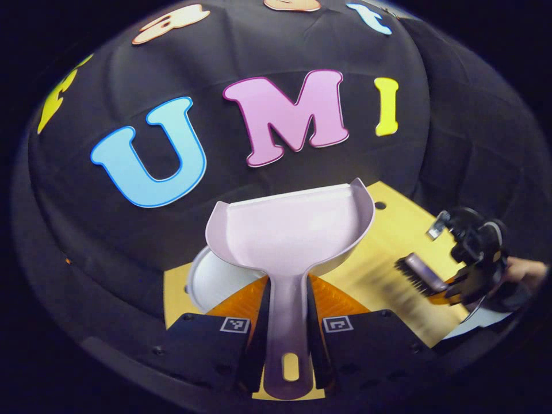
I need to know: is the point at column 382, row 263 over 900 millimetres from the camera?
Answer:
nope
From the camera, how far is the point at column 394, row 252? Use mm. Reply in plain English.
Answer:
From where the picture was taken, the point at column 394, row 252 is about 451 millimetres away.
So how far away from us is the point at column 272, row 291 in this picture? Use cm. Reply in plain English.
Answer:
The range from the camera to the point at column 272, row 291 is 11.4 centimetres.
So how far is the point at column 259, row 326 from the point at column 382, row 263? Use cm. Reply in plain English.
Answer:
The distance from the point at column 259, row 326 to the point at column 382, row 263 is 48.0 centimetres.
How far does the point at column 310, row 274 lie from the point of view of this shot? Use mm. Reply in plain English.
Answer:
In camera coordinates, the point at column 310, row 274 has a depth of 129 millimetres.
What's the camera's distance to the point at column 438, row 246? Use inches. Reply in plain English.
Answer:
The point at column 438, row 246 has a depth from the camera of 16.2 inches.
